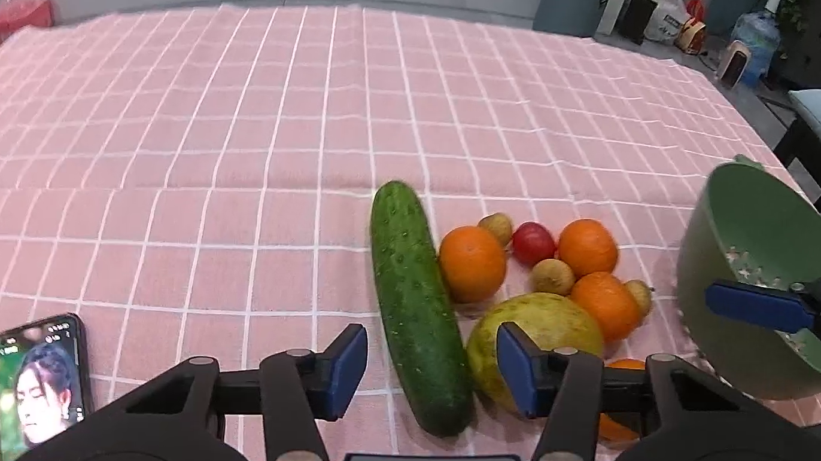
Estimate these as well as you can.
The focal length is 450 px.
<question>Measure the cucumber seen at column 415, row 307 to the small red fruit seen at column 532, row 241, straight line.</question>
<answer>0.100 m</answer>
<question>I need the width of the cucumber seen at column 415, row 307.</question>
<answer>0.036 m</answer>
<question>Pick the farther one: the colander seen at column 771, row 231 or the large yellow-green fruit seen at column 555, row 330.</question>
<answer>the colander</answer>
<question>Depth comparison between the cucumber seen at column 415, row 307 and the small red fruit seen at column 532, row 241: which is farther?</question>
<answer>the small red fruit</answer>
